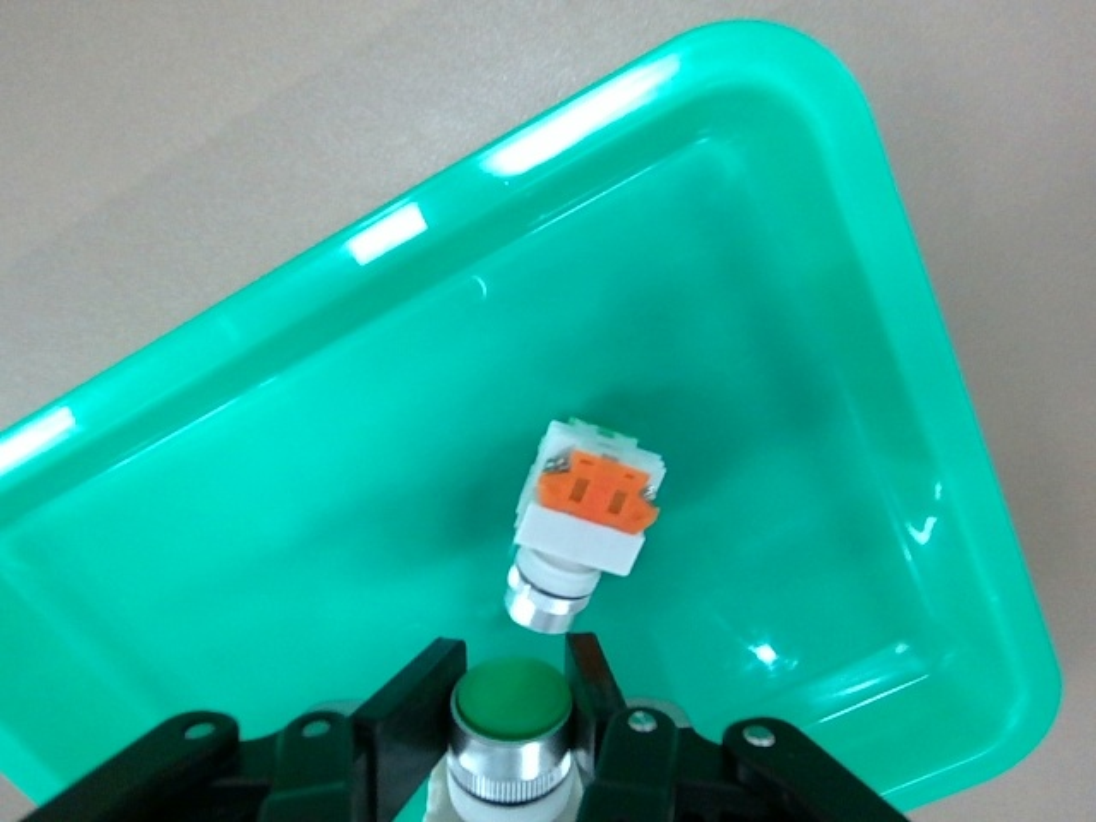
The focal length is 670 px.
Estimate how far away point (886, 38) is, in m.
0.183
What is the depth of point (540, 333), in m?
0.209
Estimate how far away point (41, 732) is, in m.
0.227
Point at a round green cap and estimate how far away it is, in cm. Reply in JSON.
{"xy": [511, 704], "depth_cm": 14.0}
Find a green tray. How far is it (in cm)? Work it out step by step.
Pixel: (805, 343)
Endpoints: (33, 416), (975, 416)
Size in pixels = 975 − 33 = 942 px
True size ≈ 27.1 cm
Distance = focal length × true size ÷ size in pixels = 670 × 27.1 ÷ 942 = 19.3 cm
